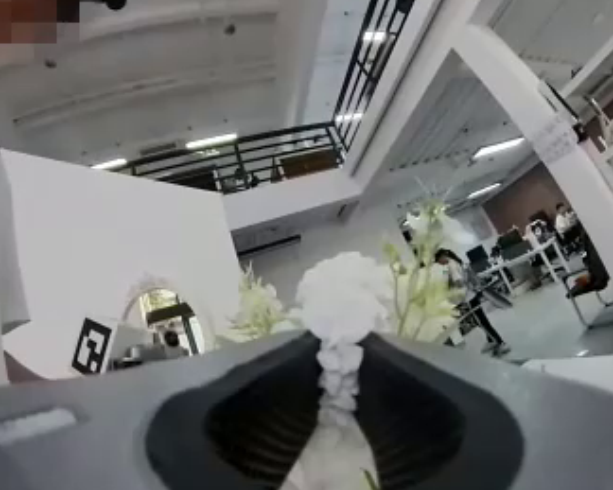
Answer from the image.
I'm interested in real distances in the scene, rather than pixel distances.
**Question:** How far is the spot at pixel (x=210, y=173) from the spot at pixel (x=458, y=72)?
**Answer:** About 323cm.

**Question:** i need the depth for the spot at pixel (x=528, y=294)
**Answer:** 451cm from the camera.

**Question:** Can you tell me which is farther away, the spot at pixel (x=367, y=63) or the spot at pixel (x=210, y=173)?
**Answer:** That's the spot at pixel (x=210, y=173).

